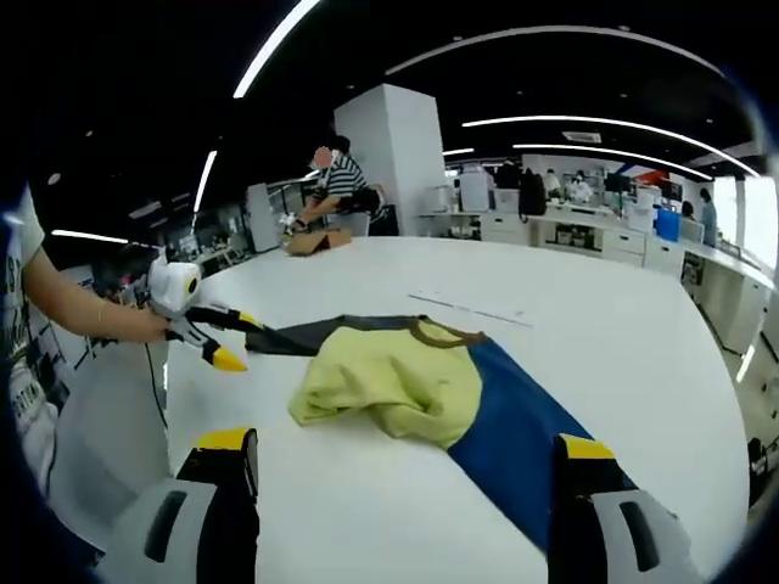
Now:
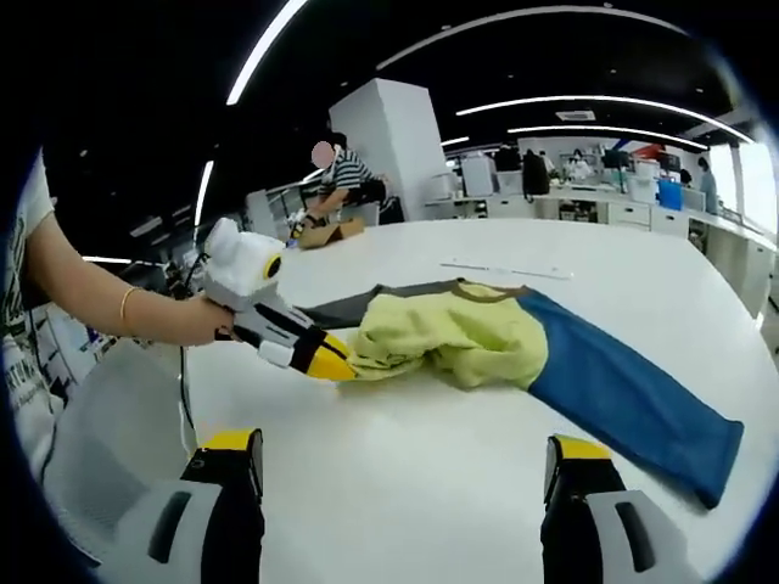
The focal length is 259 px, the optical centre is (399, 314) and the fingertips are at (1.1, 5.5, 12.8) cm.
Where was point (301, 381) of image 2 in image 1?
[258, 407]
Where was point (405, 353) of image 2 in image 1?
[342, 399]
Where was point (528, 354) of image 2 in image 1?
[451, 419]
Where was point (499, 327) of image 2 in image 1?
[430, 385]
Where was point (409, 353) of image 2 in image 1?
[345, 399]
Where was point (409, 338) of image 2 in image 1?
[348, 385]
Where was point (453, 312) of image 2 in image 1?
[395, 360]
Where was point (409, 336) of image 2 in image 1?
[348, 382]
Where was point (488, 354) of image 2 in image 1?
[413, 413]
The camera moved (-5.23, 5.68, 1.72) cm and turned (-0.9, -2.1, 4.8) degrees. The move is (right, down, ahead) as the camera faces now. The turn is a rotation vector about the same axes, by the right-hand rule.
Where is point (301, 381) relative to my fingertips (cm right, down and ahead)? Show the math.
Same point in image 1: (258, 407)
Lens distortion: too large to triangulate
Depth: about 29.7 cm
Right of the camera: about -12.2 cm
Down from the camera: about 8.3 cm
From the fingertips = (right, down, depth) - fingertips = (-12.2, 8.3, 29.7) - (1.1, 5.5, 12.8) = (-13.3, 2.8, 16.9) cm
Between the fingers? no
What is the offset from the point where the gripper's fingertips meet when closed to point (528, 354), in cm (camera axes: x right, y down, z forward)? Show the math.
Same point in image 1: (451, 419)
Lens distortion: too large to triangulate
Depth: about 21.9 cm
Right of the camera: about 12.1 cm
Down from the camera: about 3.7 cm
From the fingertips = (right, down, depth) - fingertips = (12.1, 3.7, 21.9) - (1.1, 5.5, 12.8) = (11.0, -1.8, 9.1) cm
Between the fingers? no
